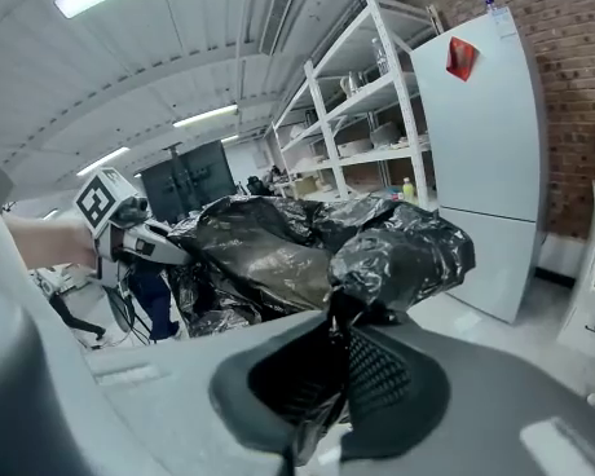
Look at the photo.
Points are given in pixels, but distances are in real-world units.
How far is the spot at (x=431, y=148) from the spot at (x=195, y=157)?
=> approx 245.8 centimetres
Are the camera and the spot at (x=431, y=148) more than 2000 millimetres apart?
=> No.
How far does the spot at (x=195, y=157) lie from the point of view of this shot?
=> The spot at (x=195, y=157) sits about 220.4 centimetres away.
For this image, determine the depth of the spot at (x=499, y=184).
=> It's about 53.4 centimetres away.
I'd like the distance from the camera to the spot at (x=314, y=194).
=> I'd say 278.1 centimetres.
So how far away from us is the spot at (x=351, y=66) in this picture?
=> I'd estimate 132.0 centimetres.
